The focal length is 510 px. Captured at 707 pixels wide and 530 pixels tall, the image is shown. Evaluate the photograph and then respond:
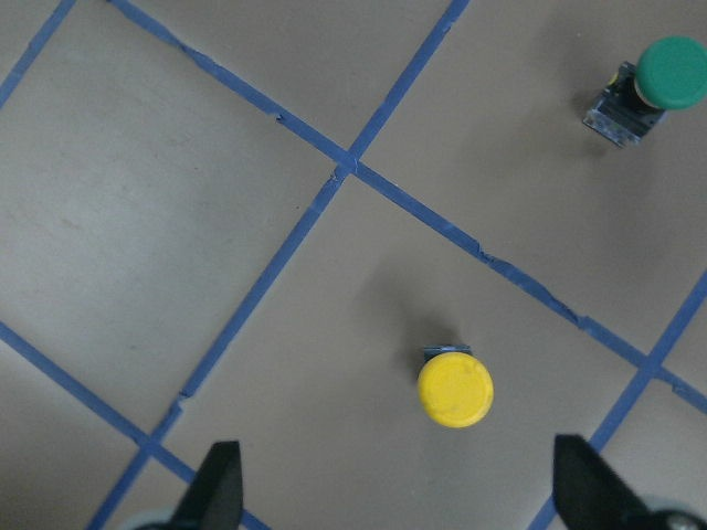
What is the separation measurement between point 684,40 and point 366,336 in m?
0.24

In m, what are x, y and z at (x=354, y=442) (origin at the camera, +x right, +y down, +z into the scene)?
(-0.001, 0.119, 0.345)

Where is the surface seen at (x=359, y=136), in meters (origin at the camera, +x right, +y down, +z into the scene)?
(0.003, -0.088, 0.351)

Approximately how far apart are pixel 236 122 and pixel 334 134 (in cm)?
6.9

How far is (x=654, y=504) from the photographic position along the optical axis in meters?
0.33

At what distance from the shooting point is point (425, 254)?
13.55 inches

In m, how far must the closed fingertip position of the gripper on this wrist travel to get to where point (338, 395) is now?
0.19

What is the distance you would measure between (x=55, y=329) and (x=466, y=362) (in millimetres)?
289

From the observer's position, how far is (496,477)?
0.34 m

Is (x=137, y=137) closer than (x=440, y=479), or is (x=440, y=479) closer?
(x=440, y=479)

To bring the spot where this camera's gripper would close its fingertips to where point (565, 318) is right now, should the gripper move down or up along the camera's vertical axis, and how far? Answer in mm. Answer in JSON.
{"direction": "up", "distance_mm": 23}

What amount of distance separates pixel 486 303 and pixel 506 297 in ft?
0.04

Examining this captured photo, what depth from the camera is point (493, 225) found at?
13.42 inches

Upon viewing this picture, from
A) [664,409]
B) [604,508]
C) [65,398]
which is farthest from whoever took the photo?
[65,398]

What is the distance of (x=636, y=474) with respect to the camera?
12.89 inches

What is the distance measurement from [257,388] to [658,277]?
10.77 inches

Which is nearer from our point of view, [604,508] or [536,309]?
[604,508]

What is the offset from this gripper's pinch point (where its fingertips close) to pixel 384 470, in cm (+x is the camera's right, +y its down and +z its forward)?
(0.8, 8.0, 18.2)

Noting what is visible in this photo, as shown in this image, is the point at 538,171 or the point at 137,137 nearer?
the point at 538,171

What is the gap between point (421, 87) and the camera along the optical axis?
348 millimetres

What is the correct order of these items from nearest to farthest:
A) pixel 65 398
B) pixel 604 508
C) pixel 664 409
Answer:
pixel 604 508 → pixel 664 409 → pixel 65 398

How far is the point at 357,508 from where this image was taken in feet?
1.12

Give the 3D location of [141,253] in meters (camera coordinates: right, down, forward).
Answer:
(-0.151, -0.008, 0.362)

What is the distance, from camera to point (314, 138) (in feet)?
1.16

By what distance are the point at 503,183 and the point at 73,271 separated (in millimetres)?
306

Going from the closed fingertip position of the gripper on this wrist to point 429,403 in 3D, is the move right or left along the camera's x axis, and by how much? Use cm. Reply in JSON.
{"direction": "right", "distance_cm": 2.7}

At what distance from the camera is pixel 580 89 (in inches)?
13.33
